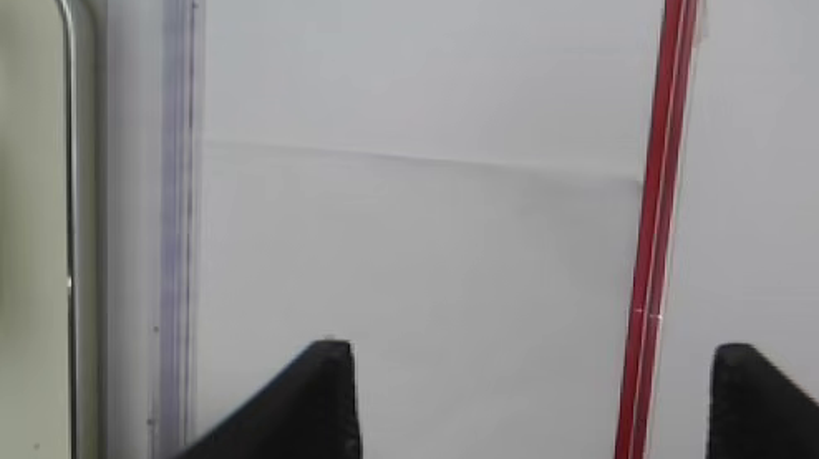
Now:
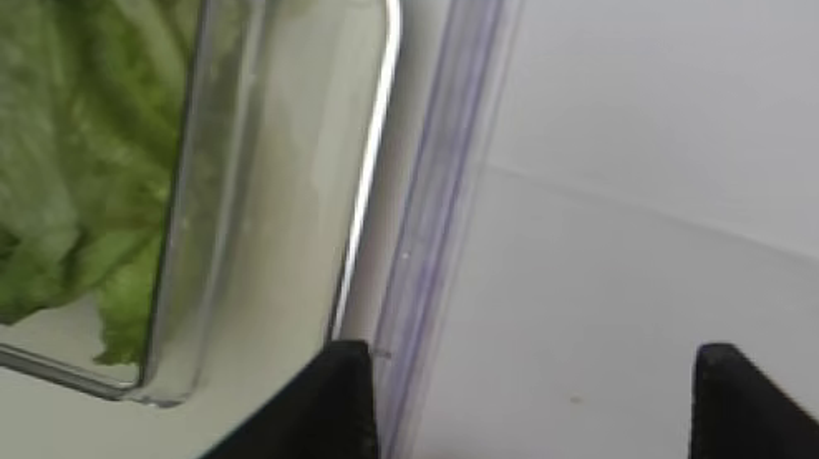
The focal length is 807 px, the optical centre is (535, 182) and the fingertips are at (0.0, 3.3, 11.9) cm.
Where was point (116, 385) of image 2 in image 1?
out of view
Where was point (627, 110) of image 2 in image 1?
[319, 66]
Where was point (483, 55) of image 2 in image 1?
[182, 38]
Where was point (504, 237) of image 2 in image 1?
[235, 201]
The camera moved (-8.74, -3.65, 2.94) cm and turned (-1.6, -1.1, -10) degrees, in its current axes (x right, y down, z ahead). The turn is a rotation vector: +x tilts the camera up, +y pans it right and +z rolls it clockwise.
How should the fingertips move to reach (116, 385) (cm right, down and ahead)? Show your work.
In image 1: out of view, so can't triangulate
Depth: about 22.4 cm
Right of the camera = (x - centre x) * depth / focal length = (116 - 535) * 22.4 / 807 = -11.6 cm
Down from the camera = (y - centre y) * depth / focal length = (385 - 182) * 22.4 / 807 = 5.6 cm
Offset = (right, down, depth) - fingertips = (-11.6, 5.6, 22.4) - (0.0, 3.3, 11.9) = (-11.6, 2.3, 10.5) cm
Would closing now pinch that exact spot? no
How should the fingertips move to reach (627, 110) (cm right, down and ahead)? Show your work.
In image 1: (319, 66)
Lens distortion: small
Corrected for the turn = (319, 66) rotated by (1.6, 1.1, 10) degrees = (360, 9)
Disparity in x = 360 - 627 = -267 px
Pixels from centre = 360 - 535 = -175 px
Depth = (focal length * move right - pixels from centre * move ahead) / disparity = (807 * (-8.74) - (-175) * 2.94) / (-267) = (-7053.18 - (-514.5)) / (-267) = -6538.68 / (-267) = 24.5 cm
Right of the camera = (x - centre x) * depth / focal length = (627 - 535) * 24.5 / 807 = 2.8 cm
Down from the camera = (y - centre y) * depth / focal length = (110 - 182) * 24.5 / 807 = -2.2 cm
Offset = (right, down, depth) - fingertips = (2.8, -2.2, 24.5) - (0.0, 3.3, 11.9) = (2.8, -5.5, 12.6) cm
Would closing now pinch that exact spot? no
